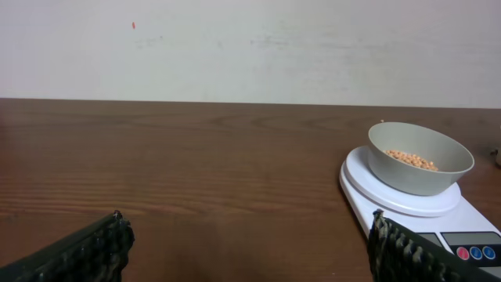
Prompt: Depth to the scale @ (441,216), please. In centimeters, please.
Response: 29.7 centimeters.

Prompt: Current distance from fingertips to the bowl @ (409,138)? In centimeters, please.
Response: 35.7 centimeters.

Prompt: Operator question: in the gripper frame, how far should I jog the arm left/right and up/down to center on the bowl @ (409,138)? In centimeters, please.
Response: 22.8 centimeters to the right, 8.5 centimeters down.

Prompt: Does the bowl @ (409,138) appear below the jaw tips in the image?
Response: No.

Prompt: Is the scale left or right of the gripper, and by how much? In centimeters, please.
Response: 22.3 centimeters to the right.

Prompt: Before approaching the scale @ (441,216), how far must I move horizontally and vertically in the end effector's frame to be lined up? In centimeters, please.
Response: 22.3 centimeters to the right, 13.8 centimeters down.

